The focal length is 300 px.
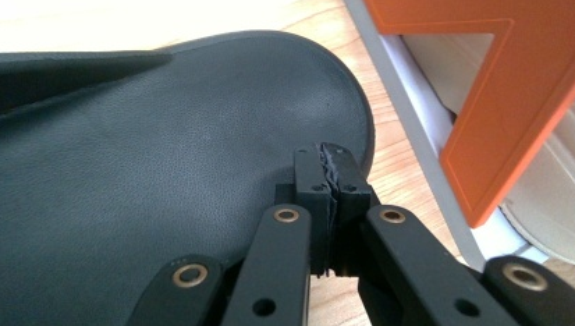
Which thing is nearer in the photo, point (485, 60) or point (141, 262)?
point (141, 262)

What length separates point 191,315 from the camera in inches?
1.95

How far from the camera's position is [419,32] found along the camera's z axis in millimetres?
141

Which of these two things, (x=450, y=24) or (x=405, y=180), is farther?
(x=405, y=180)

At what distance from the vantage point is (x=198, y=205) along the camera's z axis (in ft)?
0.343

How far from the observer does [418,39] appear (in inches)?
6.14

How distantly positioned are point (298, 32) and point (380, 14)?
0.144 ft

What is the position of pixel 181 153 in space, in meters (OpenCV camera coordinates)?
(-0.038, -0.003, 0.110)

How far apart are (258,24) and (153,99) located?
70 millimetres

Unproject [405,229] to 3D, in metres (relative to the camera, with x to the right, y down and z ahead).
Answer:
(0.027, 0.015, 0.068)

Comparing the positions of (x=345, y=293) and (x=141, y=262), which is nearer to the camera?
(x=141, y=262)

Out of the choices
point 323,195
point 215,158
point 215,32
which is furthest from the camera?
point 215,32

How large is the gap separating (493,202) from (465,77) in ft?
0.198

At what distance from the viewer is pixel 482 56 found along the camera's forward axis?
132mm

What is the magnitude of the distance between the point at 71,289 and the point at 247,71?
99 mm

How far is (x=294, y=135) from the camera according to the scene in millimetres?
132

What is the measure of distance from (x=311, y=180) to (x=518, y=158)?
86 mm

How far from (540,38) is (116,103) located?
145 mm

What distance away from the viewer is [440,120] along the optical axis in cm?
15.8

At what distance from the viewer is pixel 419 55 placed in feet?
0.524

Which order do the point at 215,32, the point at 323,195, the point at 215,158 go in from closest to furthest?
the point at 323,195 → the point at 215,158 → the point at 215,32

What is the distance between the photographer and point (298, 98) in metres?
0.139

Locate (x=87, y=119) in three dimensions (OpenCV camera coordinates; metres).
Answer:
(-0.067, -0.015, 0.101)
